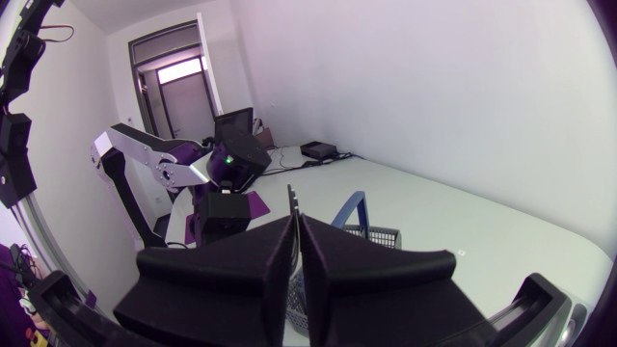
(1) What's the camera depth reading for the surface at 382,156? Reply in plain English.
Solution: The camera sees the surface at 382,156 at a depth of 3.2 ft.
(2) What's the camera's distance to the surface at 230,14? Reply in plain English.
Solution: The surface at 230,14 lies at roughly 7.9 ft from the camera.
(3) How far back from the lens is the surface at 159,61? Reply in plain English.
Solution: Measured from the camera, the surface at 159,61 is 7.6 ft away.
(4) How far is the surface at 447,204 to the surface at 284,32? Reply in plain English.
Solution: The straight-line distance between the surface at 447,204 and the surface at 284,32 is 4.8 ft.
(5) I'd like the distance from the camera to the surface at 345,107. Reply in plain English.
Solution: Relative to the camera, the surface at 345,107 sits at a depth of 3.6 ft.
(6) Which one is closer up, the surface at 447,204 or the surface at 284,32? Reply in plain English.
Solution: In the comparison between the surface at 447,204 and the surface at 284,32, the closer to the camera is the surface at 447,204.
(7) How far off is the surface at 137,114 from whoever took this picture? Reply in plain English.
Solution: Along the camera's viewing axis, the surface at 137,114 is 7.2 ft out.
